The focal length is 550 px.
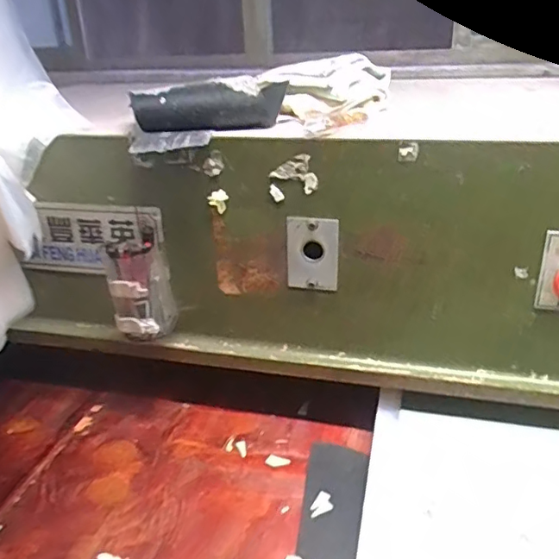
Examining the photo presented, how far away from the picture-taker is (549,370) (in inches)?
25.04

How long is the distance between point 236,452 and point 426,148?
432 millimetres

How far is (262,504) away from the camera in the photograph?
0.633 m

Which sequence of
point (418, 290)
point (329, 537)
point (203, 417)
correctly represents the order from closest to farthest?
point (329, 537), point (418, 290), point (203, 417)

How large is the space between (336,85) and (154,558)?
22.79 inches

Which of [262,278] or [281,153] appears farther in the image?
[262,278]

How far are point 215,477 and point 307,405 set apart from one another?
0.549 ft

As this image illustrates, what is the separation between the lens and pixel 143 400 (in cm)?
82.0

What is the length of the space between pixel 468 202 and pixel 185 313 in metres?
0.381

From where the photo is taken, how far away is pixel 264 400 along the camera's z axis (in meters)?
0.782

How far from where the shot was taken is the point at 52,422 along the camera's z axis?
2.540 feet

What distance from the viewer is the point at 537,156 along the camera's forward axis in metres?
0.544

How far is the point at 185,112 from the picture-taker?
0.655m

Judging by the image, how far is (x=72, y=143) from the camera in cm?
67.3

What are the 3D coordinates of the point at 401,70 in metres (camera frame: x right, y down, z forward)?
(0.403, -0.690, 1.828)

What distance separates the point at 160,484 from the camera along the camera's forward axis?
66.1 cm

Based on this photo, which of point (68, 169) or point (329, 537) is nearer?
point (329, 537)

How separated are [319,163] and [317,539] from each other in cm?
40.4

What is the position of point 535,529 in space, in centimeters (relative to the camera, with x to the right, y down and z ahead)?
(24.8, 24.2, 53.7)

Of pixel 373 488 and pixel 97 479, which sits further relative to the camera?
pixel 97 479

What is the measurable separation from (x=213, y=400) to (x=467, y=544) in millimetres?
405

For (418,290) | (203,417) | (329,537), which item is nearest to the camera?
(329,537)

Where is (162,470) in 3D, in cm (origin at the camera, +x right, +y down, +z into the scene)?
(-14.4, 23.5, 68.2)
